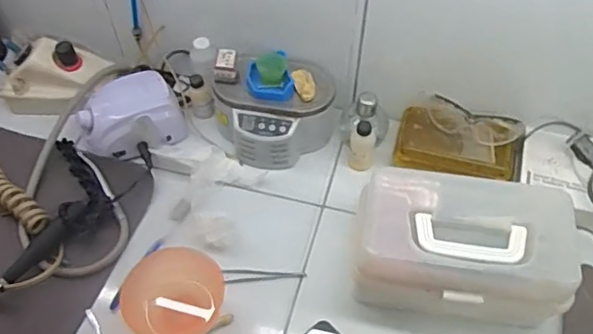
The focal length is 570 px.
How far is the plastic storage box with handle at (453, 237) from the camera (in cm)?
72.9
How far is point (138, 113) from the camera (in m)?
0.836
